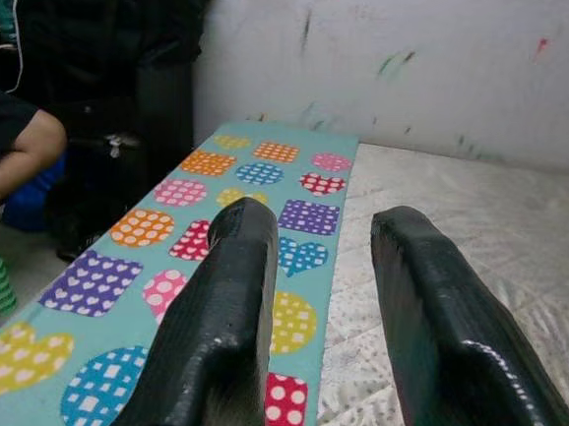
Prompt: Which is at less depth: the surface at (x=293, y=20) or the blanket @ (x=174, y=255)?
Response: blanket @ (x=174, y=255)

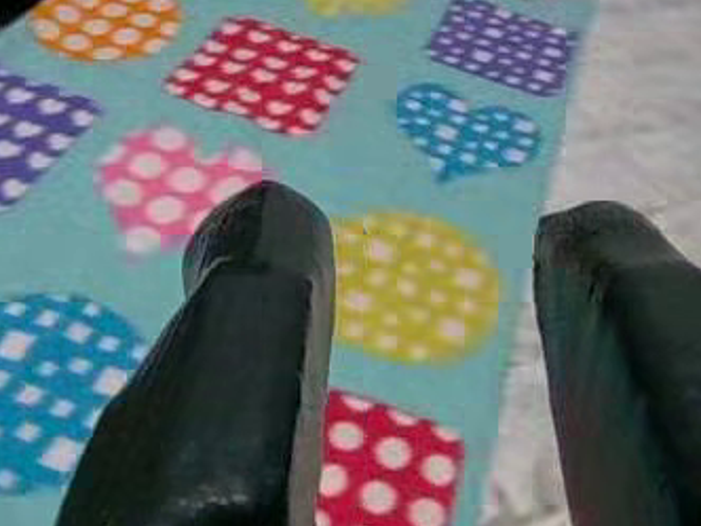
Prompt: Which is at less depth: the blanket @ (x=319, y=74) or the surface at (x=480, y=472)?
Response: surface at (x=480, y=472)

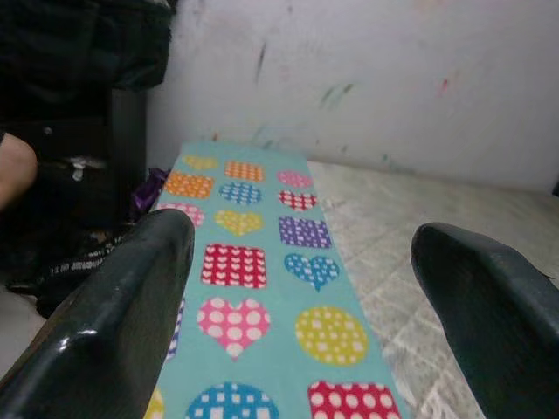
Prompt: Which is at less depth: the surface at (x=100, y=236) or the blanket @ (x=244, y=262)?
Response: blanket @ (x=244, y=262)

